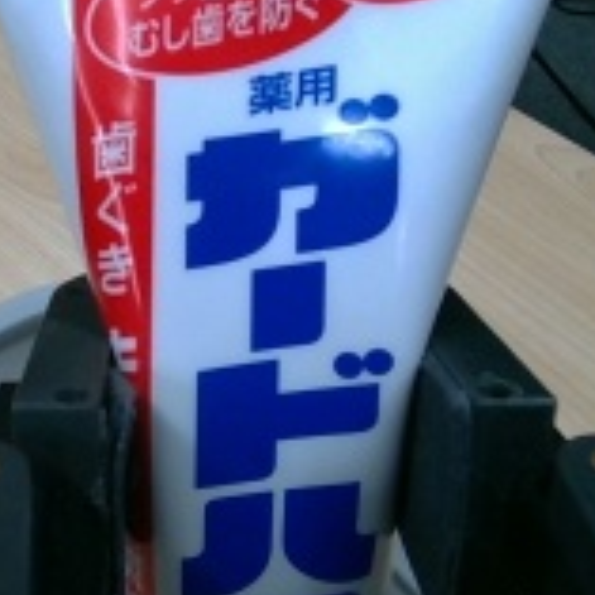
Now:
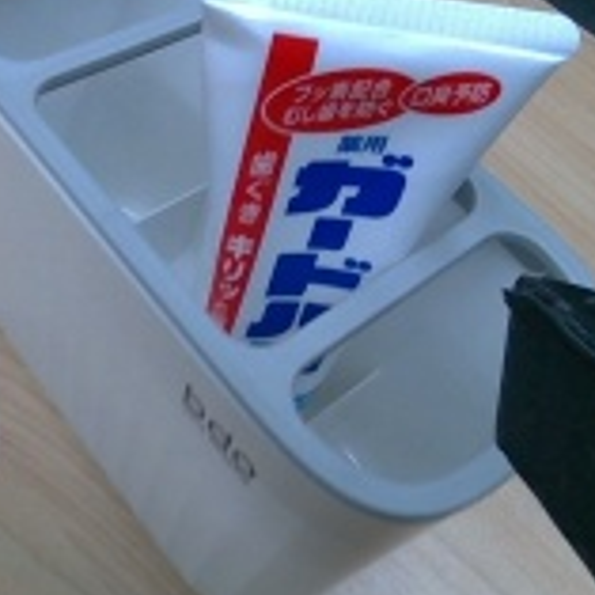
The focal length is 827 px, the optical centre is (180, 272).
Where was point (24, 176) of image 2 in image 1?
out of view
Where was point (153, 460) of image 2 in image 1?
out of view
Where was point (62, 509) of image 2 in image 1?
out of view
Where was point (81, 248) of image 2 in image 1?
out of view
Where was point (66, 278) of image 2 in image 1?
out of view
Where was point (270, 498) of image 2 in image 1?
out of view
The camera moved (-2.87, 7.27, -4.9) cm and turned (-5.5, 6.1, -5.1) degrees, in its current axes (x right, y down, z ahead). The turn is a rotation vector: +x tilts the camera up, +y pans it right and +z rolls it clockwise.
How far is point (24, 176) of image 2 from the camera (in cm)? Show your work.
In image 1: out of view, so can't triangulate
Depth by eye ≈ 16.5 cm
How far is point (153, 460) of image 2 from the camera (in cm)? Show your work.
In image 1: out of view, so can't triangulate
Depth by eye ≈ 19.1 cm
